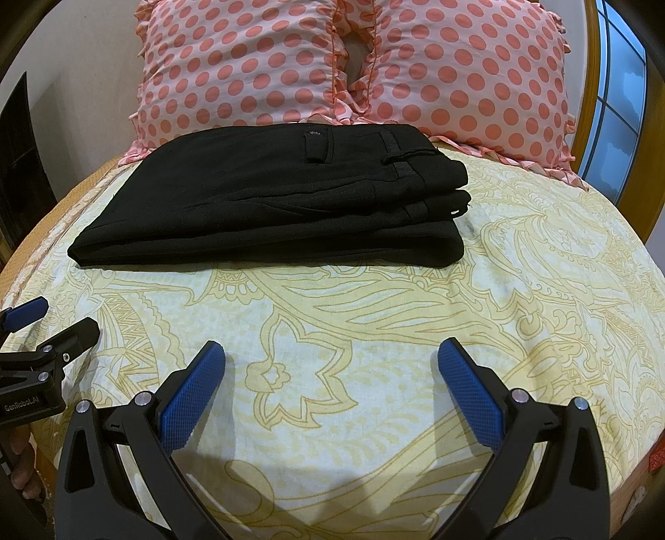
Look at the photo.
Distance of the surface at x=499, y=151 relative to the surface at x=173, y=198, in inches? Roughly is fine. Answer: 17 inches
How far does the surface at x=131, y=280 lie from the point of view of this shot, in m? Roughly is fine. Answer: 0.14 meters
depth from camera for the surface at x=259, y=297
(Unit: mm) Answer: 134 millimeters
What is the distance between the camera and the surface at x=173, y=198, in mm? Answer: 184 millimeters
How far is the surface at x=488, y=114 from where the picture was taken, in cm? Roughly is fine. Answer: 27 centimeters
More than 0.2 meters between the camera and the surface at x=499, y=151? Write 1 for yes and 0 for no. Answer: 1
